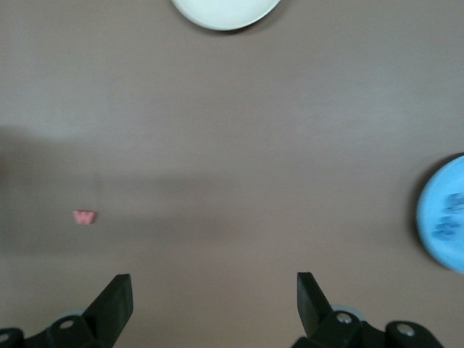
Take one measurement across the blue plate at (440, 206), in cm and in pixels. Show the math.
Physical size ≈ 14.8 cm
Opposite edges: (440, 169), (440, 262)
Size in pixels = 262 − 169 = 93 px
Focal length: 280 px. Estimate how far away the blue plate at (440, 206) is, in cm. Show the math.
Depth = focal length × physical size / size in pixels = 280 × 14.8 / 93 = 44.6 cm
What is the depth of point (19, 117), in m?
0.51
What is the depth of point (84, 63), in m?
0.48
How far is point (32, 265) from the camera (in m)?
0.54
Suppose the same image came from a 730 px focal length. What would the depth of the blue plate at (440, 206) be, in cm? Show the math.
Depth = focal length × physical size / size in pixels = 730 × 14.8 / 93 = 116.2 cm
